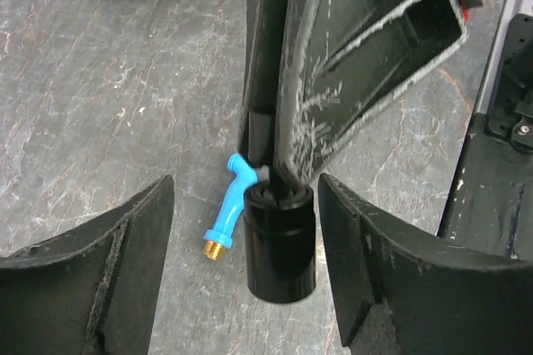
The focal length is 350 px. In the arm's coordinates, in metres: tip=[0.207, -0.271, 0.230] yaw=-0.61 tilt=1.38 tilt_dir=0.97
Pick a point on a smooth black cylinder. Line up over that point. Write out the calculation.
Smooth black cylinder: at (279, 226)
Going straight down, the gripper lands at: (246, 184)
Offset right in the picture ≈ 0.013 m
Offset up in the picture ≈ -0.024 m
Picture right, in the arm's axes = (cos(yaw), sin(yaw)) = (cos(-0.61), sin(-0.61)) = (0.820, -0.573)
Picture up, in the arm's axes = (-sin(yaw), cos(yaw)) = (0.573, 0.820)
Move = offset right × picture right + offset up × picture up = 0.013 × (0.820, -0.573) + (-0.024) × (0.573, 0.820) = (-0.003, -0.027) m
Goal = tip + move = (0.207, -0.271) + (-0.003, -0.027) = (0.204, -0.298) m
Distance to move = √((-0.003)² + (-0.027)²) = 0.027 m
Already lined up (within 0.02 m)? 0.027 ≥ 0.02, so no
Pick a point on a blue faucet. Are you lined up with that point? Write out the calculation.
Blue faucet: at (218, 237)
Going straight down, the gripper lands at: (246, 184)
Offset right in the picture ≈ -0.038 m
Offset up in the picture ≈ 0.023 m, after correcting for the viewing angle (in raw pixels, the point is below the landing spot)
Picture right, in the arm's axes = (cos(yaw), sin(yaw)) = (cos(-0.61), sin(-0.61)) = (0.820, -0.573)
Picture up, in the arm's axes = (-sin(yaw), cos(yaw)) = (0.573, 0.820)
Move = offset right × picture right + offset up × picture up = -0.038 × (0.820, -0.573) + 0.023 × (0.573, 0.820) = (-0.018, 0.041) m
Goal = tip + move = (0.207, -0.271) + (-0.018, 0.041) = (0.189, -0.230) m
Distance to move = √((-0.018)² + 0.041²) = 0.045 m
Lined up (within 0.02 m)? 0.045 ≥ 0.02, so no
